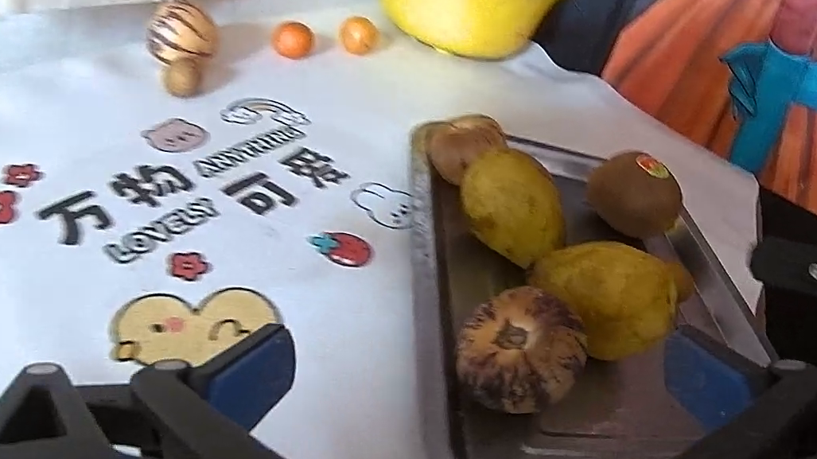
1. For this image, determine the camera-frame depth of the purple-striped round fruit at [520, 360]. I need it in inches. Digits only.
8.2
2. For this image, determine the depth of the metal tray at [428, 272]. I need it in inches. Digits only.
10.7
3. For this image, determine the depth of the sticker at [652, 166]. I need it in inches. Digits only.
14.8
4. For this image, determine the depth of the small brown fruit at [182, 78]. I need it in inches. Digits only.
13.4
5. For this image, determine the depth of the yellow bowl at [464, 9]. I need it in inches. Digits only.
21.3
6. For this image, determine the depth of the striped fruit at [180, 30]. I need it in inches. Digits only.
13.8
